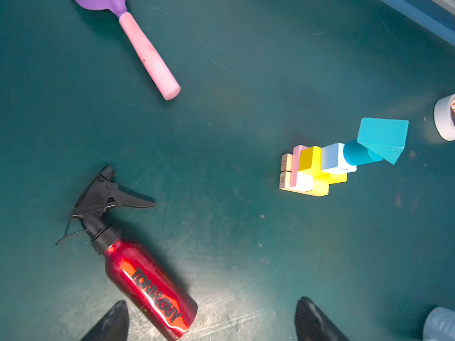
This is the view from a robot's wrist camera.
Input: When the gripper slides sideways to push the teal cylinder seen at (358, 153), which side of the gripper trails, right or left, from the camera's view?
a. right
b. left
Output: b.
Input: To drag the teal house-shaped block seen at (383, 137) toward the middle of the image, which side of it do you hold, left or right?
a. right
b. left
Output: b.
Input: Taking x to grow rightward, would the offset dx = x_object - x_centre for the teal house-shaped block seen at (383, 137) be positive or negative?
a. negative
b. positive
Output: b.
